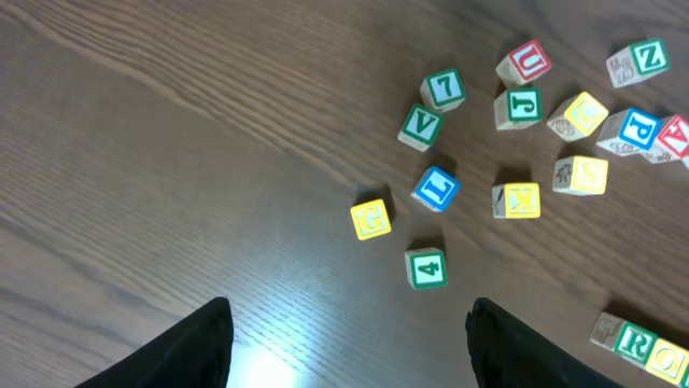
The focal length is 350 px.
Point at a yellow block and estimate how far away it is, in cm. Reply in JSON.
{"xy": [587, 112], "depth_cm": 30.9}
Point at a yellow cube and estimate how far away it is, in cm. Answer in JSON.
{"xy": [369, 213], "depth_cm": 31.0}
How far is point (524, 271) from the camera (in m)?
0.333
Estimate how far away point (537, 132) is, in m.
0.339
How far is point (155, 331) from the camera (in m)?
0.340
